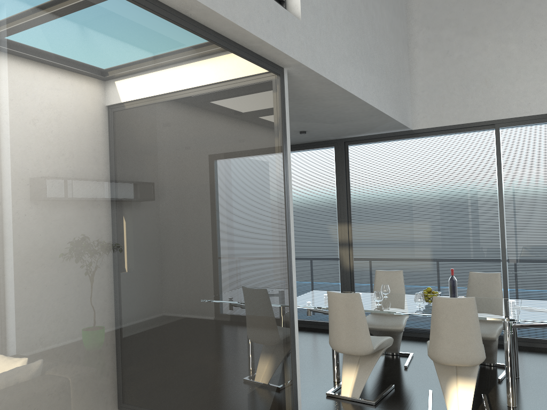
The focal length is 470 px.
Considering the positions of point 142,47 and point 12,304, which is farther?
point 142,47

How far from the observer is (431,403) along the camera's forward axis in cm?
397

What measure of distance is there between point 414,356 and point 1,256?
4.79 m

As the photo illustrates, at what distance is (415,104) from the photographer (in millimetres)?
6173

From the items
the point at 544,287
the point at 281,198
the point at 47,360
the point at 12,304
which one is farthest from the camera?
the point at 544,287

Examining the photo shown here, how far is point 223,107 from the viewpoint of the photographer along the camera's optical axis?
2685 mm

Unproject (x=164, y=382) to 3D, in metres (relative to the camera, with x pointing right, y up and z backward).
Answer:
(-0.50, -0.81, -2.16)

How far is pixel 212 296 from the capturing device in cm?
251

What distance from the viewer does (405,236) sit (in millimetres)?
6267

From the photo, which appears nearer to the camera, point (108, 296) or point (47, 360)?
point (47, 360)

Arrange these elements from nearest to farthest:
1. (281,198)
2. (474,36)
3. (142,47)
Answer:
(142,47)
(281,198)
(474,36)

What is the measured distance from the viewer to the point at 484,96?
19.0ft

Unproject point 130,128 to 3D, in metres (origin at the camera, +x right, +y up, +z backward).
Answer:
(-0.62, 0.33, -2.06)

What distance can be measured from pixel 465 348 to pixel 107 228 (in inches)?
119

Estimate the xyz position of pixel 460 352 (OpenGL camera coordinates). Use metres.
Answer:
(1.48, -1.16, -3.75)

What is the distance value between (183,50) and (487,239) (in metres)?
4.70

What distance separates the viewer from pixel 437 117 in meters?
6.04

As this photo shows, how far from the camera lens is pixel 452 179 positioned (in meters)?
5.98

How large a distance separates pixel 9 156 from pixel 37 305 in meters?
0.52

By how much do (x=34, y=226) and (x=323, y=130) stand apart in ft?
15.3

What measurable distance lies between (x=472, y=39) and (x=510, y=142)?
53.9 inches

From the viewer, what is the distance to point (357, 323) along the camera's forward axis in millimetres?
4111

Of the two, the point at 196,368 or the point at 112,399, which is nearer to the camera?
the point at 112,399
